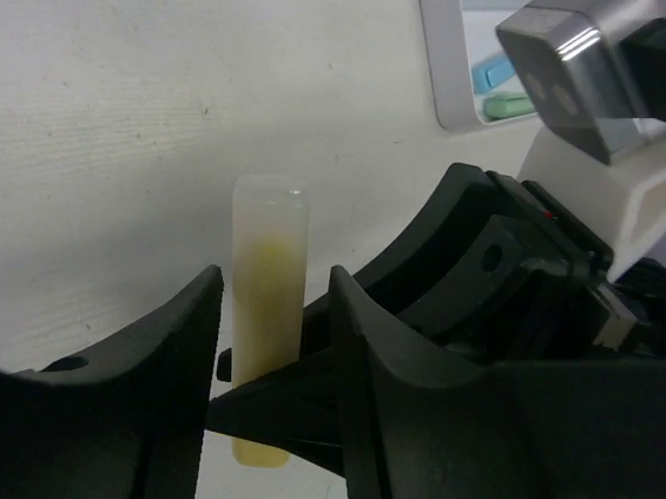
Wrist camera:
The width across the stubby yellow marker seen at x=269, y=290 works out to 2.2 centimeters.
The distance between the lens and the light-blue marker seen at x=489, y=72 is 40.2 centimeters.
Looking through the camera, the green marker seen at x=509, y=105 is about 43.2 centimeters away.
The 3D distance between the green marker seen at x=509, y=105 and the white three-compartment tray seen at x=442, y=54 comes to 11.2 centimeters.
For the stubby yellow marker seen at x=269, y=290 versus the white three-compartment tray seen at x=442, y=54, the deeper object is the white three-compartment tray.
